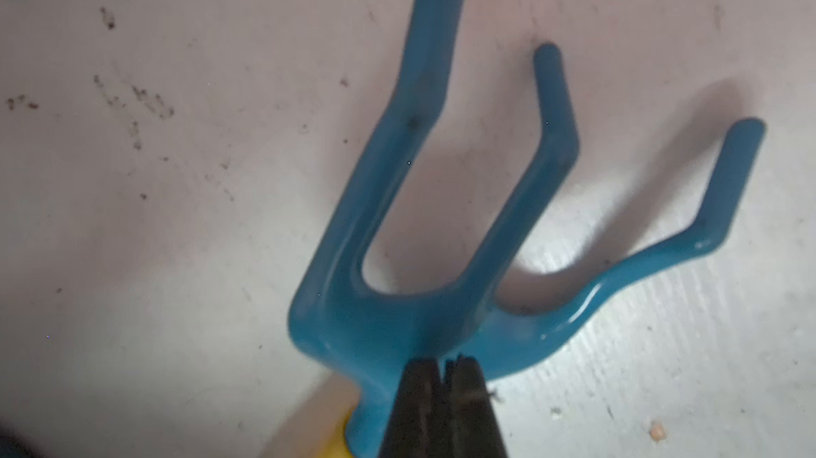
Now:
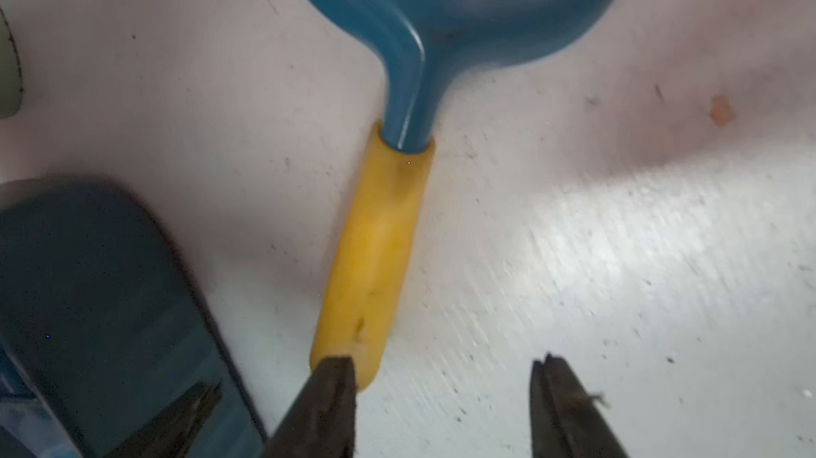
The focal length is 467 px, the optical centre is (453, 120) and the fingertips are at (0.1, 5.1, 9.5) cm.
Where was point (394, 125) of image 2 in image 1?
[358, 439]
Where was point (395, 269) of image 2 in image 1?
out of view
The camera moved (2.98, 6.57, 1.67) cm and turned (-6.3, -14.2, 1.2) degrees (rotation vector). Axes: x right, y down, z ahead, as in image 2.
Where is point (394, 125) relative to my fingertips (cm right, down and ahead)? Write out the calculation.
Match in image 1: (358, 439)
Lens distortion: small, but non-square pixels can throw off triangulation
Depth ≈ 11.6 cm
Right of the camera = (x - centre x) * depth / focal length = (394 - 453) * 11.6 / 467 = -1.5 cm
Down from the camera = (y - centre y) * depth / focal length = (125 - 120) * 11.6 / 467 = 0.1 cm
From the fingertips = (right, down, depth) - fingertips = (-1.5, 0.1, 11.6) - (0.1, 5.1, 9.5) = (-1.6, -5.0, 2.1) cm
If I closed now, would that point be between the fingertips? no
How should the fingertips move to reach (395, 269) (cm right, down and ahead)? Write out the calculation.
Match in image 1: out of view, so can't triangulate
Depth ≈ 13.9 cm
Right of the camera ≈ -1.7 cm
Down from the camera ≈ 4.1 cm
From the fingertips = (right, down, depth) - fingertips = (-1.7, 4.1, 13.9) - (0.1, 5.1, 9.5) = (-1.8, -1.0, 4.4) cm
If I closed now, would that point be between the fingertips? no
